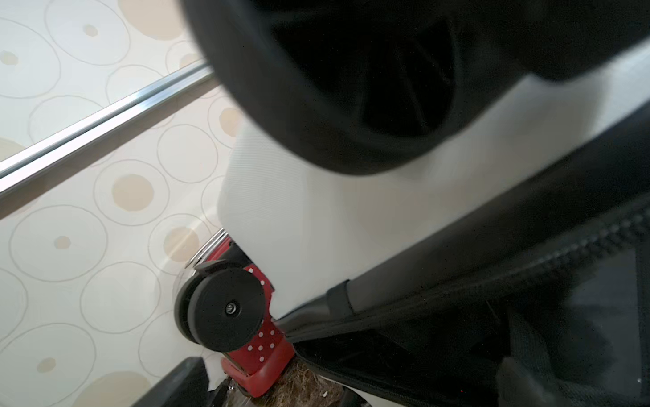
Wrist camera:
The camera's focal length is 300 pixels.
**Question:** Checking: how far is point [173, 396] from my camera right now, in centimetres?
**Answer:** 8.1 cm

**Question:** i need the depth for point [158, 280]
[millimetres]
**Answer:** 548 mm

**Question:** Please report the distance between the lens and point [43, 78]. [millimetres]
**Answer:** 487 mm

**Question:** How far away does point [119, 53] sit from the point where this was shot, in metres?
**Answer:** 0.543 m

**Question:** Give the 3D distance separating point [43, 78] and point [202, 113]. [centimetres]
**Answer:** 21.9 cm

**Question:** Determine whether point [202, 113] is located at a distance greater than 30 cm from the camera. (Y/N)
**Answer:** Y

